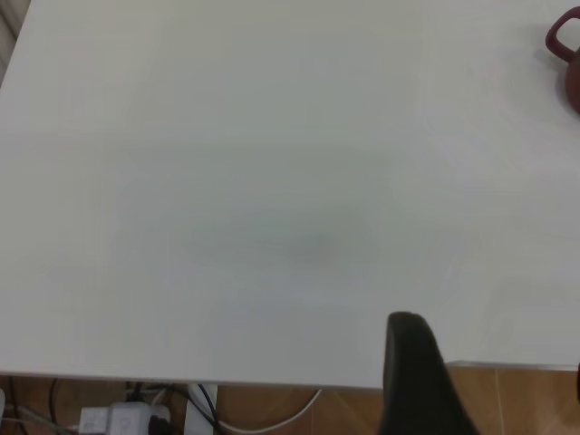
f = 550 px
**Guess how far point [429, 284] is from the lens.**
19.2 inches

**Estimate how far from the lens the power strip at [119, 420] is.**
40.4 inches

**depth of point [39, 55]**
23.2 inches

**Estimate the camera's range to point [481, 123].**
22.0 inches

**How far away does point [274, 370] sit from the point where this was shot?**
17.9 inches

